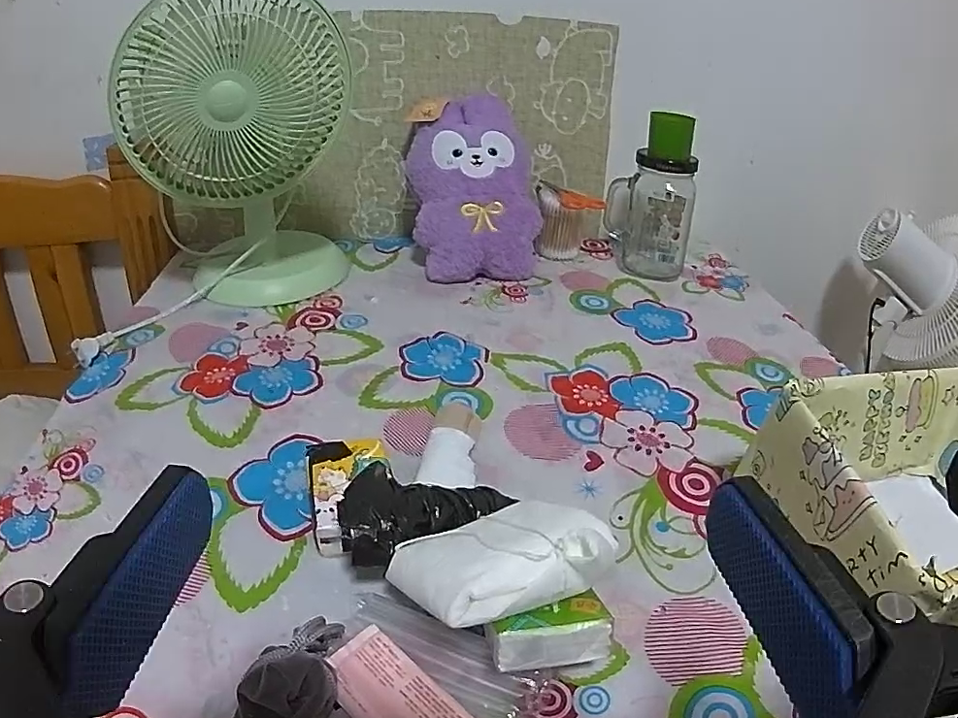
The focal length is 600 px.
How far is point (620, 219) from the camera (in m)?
0.726
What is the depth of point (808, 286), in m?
0.873
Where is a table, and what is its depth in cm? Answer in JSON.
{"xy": [644, 390], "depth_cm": 46.5}
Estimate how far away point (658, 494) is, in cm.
35.8
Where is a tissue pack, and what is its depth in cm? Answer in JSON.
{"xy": [552, 633], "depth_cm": 22.3}
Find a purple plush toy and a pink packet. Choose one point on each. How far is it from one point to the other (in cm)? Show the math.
Purple plush toy: pixel (475, 196), depth ≈ 62.4 cm
Pink packet: pixel (416, 715), depth ≈ 21.0 cm
Gap in the image plane ≈ 28.9 cm
Depth gap = 62.4 − 21.0 = 41.4 cm
Distance = √(gap in the image plane² + depth gap²) = √(28.9² + 41.4²) = 50.5 cm
